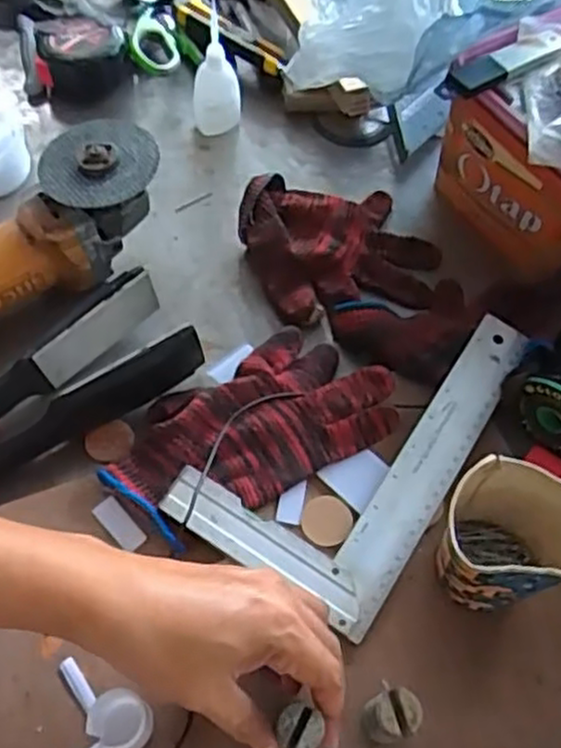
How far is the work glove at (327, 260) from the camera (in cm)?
60.1
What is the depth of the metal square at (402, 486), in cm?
50.8
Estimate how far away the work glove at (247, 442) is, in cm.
50.5
